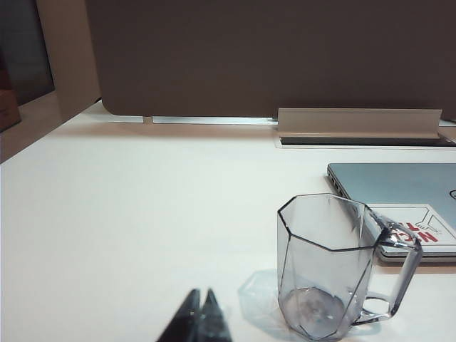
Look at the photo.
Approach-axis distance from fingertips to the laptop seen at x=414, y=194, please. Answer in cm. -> Roughly 31.8 cm ahead of the tips.
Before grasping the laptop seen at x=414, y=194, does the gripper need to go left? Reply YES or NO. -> NO
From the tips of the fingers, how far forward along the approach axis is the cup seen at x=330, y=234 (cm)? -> Approx. 16.6 cm.
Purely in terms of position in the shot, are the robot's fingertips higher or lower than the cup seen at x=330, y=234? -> In the shot, the robot's fingertips appear lower than the cup seen at x=330, y=234.
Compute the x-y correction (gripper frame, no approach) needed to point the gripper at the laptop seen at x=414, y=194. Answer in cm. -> Move the gripper 25.6 cm right and 16.6 cm down.
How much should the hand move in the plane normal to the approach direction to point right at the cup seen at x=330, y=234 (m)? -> Aligning the claw with the cup seen at x=330, y=234 in the gripper's frame takes 0.095 m right and 0.113 m down.
